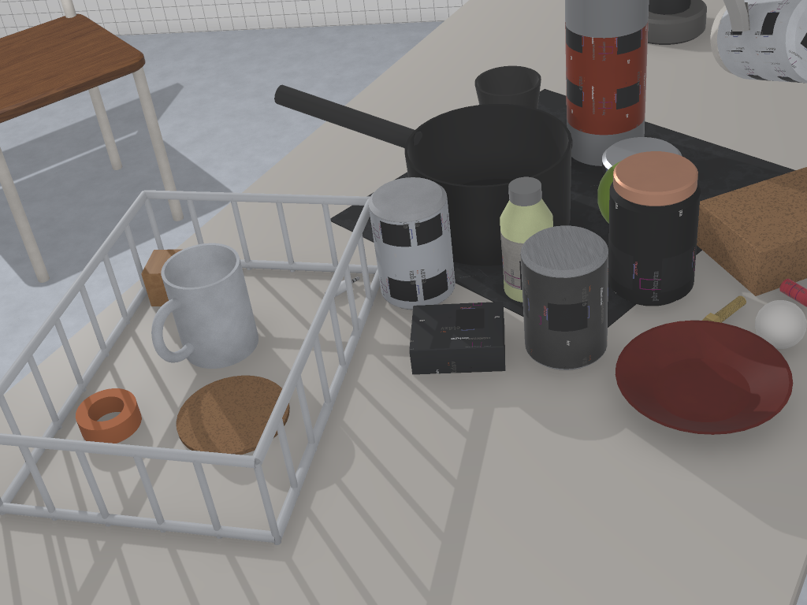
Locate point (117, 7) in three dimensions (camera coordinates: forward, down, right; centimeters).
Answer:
(382.9, -104.2, -101.1)

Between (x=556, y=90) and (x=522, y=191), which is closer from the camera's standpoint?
(x=522, y=191)

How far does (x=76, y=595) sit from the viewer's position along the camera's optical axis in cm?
82.1

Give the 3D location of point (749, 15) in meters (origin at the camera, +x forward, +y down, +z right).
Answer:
(1.084, -0.287, 0.346)

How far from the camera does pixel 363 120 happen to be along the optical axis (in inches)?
45.54

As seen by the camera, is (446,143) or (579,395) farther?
(446,143)

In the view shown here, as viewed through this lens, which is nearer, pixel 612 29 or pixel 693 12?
pixel 612 29

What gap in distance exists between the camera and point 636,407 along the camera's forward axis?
0.89 m

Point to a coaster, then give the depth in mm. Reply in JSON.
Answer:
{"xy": [228, 414], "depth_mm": 959}

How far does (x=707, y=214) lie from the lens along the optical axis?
1.05 meters

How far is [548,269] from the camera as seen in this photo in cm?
90.0

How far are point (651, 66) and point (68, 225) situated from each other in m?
1.92

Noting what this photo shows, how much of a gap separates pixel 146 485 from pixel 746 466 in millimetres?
467

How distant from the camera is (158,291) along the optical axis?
1.09 meters

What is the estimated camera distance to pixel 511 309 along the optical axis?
3.412 ft

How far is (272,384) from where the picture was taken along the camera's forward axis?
0.98 m

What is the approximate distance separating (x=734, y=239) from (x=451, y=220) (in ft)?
0.89

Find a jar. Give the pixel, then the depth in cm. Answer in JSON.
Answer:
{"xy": [653, 228], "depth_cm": 96.1}

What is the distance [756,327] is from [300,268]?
45.3 cm
